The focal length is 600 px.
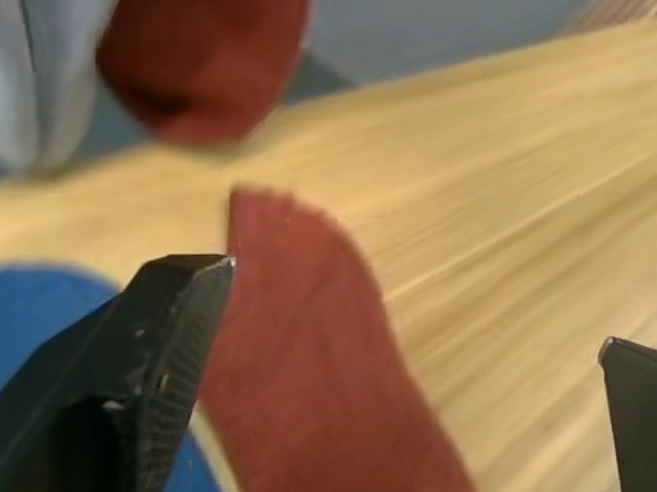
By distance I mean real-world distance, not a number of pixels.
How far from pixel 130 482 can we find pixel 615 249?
1.143ft

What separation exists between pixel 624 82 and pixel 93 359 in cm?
46.2

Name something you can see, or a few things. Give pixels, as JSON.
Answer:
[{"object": "red sock", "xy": [327, 412]}]

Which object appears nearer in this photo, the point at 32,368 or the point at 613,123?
the point at 32,368

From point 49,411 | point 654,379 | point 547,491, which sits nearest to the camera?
point 49,411

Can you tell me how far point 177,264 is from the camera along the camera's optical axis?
8.9 centimetres

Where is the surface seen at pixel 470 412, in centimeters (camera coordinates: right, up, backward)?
(6.5, -7.6, -26.5)

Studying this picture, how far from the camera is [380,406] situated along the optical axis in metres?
0.249

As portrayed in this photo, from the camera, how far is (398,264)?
293mm

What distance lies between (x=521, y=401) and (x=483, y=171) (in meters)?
0.138

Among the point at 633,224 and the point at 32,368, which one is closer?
the point at 32,368

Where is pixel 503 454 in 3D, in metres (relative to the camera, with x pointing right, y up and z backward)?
(0.079, -0.094, -0.258)

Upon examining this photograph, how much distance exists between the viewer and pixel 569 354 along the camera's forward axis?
29.8cm

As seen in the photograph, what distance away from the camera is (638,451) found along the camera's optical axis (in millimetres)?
87

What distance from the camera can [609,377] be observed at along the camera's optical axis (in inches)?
3.99

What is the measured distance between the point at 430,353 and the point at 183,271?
8.17 inches

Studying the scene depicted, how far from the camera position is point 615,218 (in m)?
0.365

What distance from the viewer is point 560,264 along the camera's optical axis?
1.093 feet
